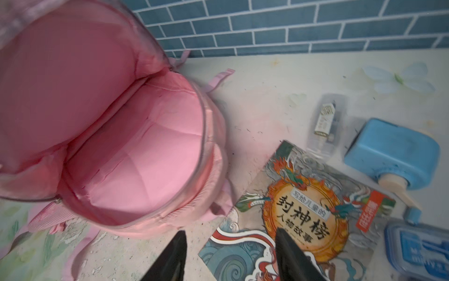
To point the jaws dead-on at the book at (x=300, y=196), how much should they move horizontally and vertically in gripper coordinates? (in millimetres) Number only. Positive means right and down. 117, 92
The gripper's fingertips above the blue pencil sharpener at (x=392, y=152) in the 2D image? no
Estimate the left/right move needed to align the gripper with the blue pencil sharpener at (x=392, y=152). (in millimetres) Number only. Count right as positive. 213
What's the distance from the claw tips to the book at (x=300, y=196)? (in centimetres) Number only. 19.8
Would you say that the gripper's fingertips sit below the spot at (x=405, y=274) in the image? no
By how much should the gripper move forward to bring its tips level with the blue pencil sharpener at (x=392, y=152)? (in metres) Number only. 0.115
